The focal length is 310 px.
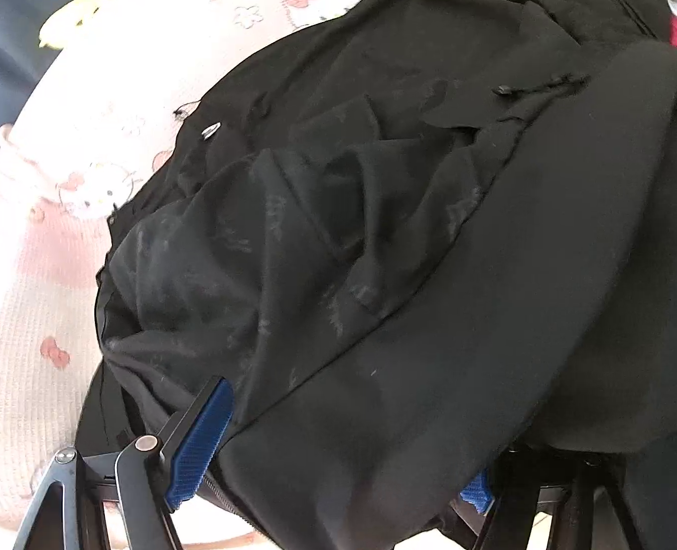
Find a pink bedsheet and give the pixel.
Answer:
(31, 315)

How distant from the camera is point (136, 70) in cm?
41.7

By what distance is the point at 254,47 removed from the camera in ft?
1.590

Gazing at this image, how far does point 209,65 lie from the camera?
47.3 centimetres

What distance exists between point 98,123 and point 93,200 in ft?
0.567

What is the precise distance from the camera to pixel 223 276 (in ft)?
0.497

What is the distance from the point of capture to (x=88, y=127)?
1.429 ft

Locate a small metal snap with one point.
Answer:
(209, 130)

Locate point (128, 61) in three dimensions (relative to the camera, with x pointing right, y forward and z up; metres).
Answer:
(-0.413, 0.400, 0.439)

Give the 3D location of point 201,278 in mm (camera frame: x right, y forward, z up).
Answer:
(-73, 155, -1)

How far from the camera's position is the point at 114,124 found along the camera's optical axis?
0.461m

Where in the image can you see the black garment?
[382,265]

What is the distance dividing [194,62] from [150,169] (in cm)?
24.3

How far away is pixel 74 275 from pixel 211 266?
459 mm

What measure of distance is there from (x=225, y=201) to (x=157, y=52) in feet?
1.835

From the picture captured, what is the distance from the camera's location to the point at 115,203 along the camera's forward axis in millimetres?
540

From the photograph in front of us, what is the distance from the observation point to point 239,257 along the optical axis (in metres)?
0.154
